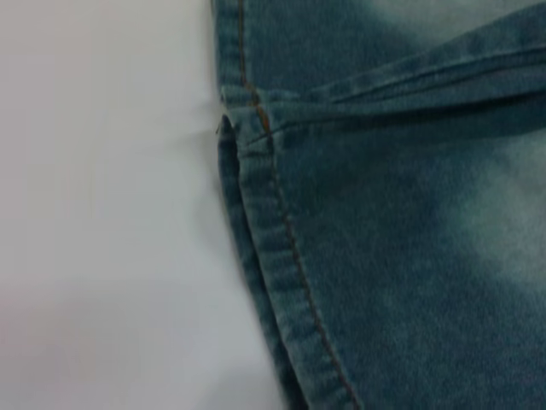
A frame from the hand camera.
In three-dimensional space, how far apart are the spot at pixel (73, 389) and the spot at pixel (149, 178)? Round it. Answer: Around 3 inches
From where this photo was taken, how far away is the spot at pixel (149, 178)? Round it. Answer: Around 8 inches
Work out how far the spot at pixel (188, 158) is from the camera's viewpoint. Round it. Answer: Around 8 inches
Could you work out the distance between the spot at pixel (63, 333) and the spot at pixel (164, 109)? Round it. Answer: Around 4 inches
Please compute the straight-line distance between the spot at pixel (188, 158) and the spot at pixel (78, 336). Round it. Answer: Around 3 inches
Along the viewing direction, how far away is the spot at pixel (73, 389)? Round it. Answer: Around 7 inches
